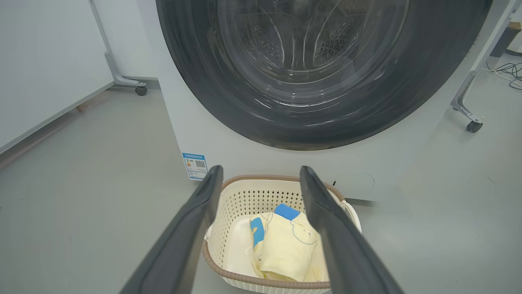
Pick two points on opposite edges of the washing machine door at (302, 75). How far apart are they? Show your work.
Real size: about 44.4 cm
Edges: (180, 75), (451, 75)
Size in the image = 451 - 180 = 271 px
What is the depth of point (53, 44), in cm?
79.2
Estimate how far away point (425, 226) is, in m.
0.53
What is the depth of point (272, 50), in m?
0.38
